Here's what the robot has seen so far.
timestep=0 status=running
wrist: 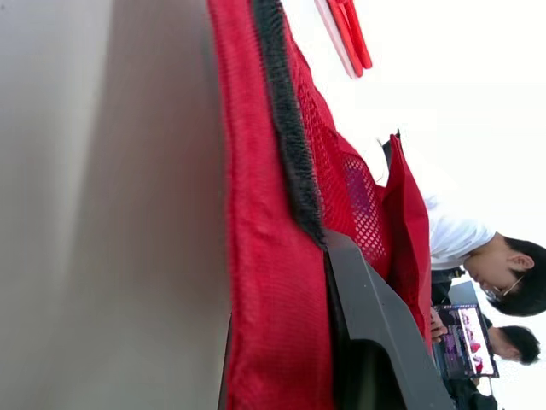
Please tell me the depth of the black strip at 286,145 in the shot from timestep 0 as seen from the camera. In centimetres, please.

Roughly 7.0 centimetres

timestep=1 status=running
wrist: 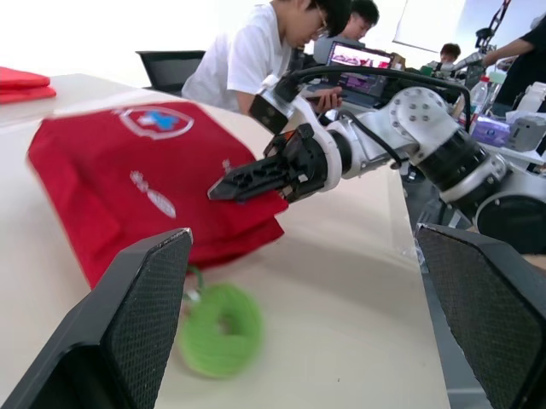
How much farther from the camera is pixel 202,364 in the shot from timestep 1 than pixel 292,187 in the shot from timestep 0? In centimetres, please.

14.8 centimetres

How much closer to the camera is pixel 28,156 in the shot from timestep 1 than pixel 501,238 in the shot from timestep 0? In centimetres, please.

70.1 centimetres

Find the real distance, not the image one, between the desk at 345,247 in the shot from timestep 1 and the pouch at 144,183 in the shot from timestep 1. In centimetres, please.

Roughly 21.6 centimetres

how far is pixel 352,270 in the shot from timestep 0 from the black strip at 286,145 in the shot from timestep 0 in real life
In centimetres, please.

Roughly 2.8 centimetres

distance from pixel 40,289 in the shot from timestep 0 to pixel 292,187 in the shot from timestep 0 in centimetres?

Roughly 6.4 centimetres

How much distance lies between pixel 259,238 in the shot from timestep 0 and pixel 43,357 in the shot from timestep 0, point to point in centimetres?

Roughly 6.0 centimetres

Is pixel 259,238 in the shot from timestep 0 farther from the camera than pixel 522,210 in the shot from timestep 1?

No

